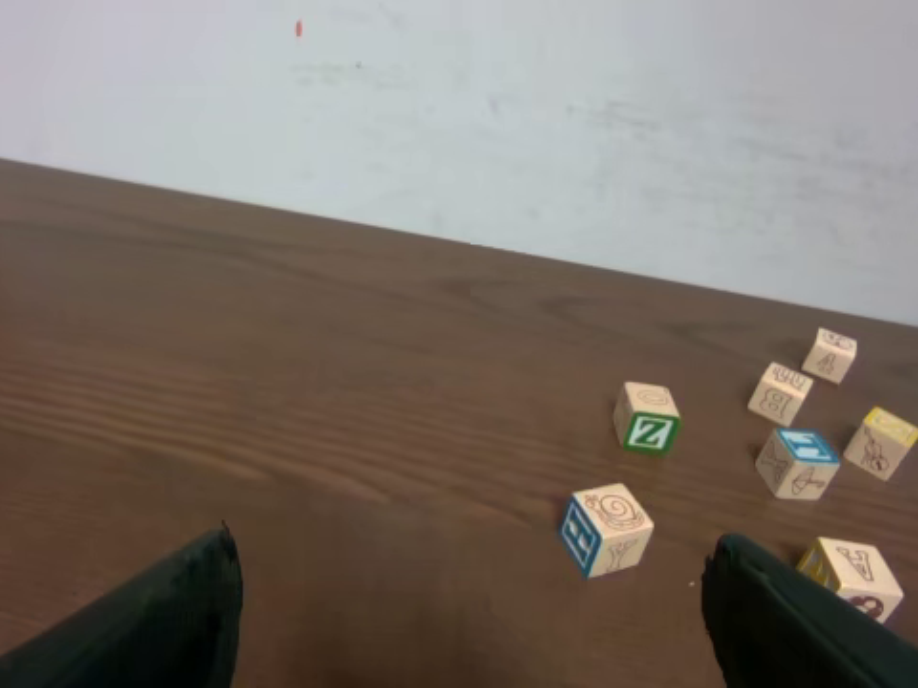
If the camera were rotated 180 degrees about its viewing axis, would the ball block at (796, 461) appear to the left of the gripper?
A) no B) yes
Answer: B)
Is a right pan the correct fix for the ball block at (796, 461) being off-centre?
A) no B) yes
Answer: B)
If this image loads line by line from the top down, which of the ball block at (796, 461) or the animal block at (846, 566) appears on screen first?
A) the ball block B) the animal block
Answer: A)
